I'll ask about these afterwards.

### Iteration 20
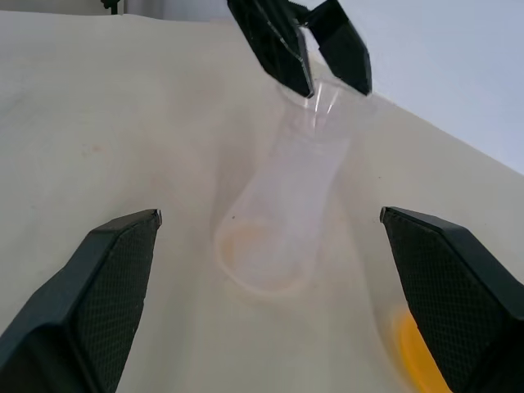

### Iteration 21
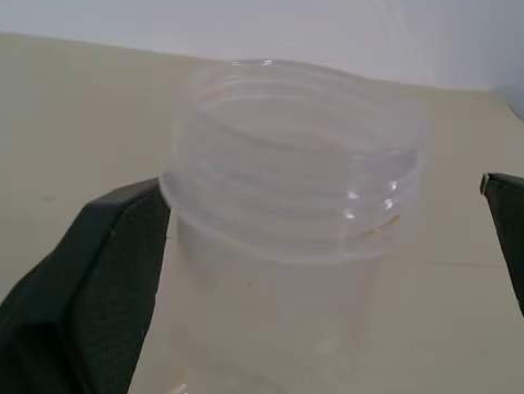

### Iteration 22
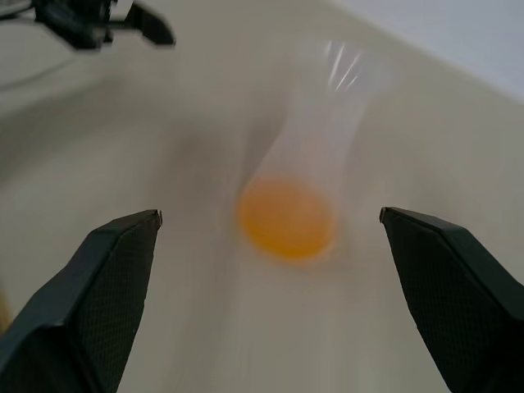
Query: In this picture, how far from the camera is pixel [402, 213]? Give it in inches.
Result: 4 inches.
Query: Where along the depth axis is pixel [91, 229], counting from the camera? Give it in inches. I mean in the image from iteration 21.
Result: 3 inches.
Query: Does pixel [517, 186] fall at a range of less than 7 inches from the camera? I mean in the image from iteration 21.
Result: Yes.
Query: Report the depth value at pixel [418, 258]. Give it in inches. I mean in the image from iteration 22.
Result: 3 inches.
